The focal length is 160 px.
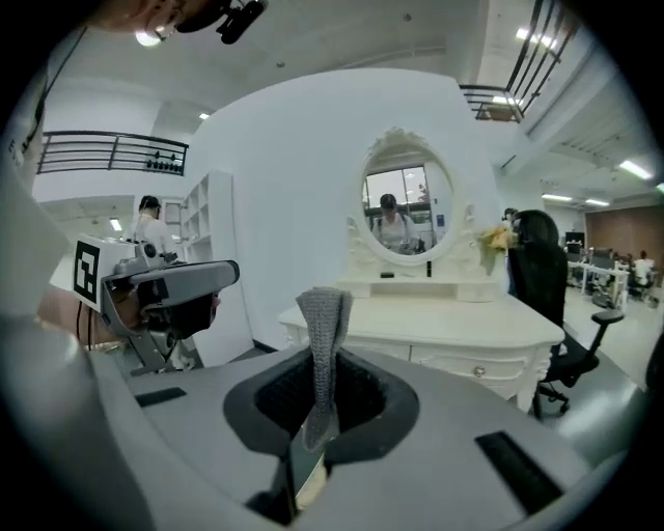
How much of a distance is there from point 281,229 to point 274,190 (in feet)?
1.041

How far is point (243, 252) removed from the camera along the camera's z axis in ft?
4.421

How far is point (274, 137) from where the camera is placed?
101.4 centimetres

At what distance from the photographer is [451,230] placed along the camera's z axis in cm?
59.6

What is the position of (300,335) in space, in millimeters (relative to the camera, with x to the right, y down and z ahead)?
(-112, 259, 564)

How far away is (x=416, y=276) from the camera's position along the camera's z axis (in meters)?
0.668

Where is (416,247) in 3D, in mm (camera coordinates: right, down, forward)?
(428, -101, 710)

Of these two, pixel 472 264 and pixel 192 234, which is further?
pixel 192 234

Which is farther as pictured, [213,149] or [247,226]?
[213,149]

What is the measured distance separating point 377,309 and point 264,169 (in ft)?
4.304

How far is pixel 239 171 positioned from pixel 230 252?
0.799 metres

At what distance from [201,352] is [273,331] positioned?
27.36 inches

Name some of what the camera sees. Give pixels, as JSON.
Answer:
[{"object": "oval mirror", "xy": [407, 208]}]

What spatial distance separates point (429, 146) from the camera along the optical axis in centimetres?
57.0

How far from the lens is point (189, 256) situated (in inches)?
64.11

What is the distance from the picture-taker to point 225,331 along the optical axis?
4.187 feet

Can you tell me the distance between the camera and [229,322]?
1.324 m

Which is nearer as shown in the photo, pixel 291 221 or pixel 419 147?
pixel 419 147
